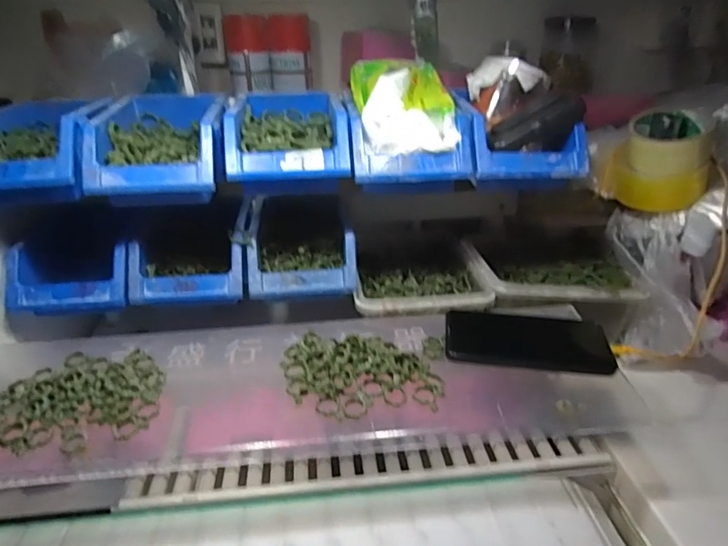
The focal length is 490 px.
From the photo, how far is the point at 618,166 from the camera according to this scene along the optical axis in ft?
2.001

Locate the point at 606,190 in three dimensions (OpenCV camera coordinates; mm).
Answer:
(311, -106, 633)

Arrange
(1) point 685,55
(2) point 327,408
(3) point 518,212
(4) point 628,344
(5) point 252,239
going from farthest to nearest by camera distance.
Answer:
(1) point 685,55, (3) point 518,212, (4) point 628,344, (5) point 252,239, (2) point 327,408

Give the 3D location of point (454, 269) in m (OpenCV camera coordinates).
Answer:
(0.120, -0.005, 0.652)

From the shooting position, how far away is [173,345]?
510mm

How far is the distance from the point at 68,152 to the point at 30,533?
34.8cm

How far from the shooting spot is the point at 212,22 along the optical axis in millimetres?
768

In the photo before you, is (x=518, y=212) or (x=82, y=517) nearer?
(x=82, y=517)

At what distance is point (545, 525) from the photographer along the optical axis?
44.1 cm

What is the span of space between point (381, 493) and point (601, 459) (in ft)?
0.761

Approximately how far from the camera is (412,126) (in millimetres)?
509

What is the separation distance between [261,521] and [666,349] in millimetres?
505

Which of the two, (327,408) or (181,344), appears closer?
(327,408)

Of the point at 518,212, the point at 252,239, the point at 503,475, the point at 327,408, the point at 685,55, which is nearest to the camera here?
the point at 327,408

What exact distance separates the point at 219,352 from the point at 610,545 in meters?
0.403

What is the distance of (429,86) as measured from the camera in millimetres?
578

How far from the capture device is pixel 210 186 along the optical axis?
1.599 ft

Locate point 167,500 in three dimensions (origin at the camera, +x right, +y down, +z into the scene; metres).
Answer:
(-0.189, 0.218, 0.474)

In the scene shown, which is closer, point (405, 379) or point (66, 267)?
point (405, 379)

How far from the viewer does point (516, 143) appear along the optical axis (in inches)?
20.52

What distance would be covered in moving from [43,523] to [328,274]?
0.355 m

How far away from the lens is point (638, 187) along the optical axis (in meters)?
0.591

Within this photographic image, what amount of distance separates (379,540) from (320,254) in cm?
31.2
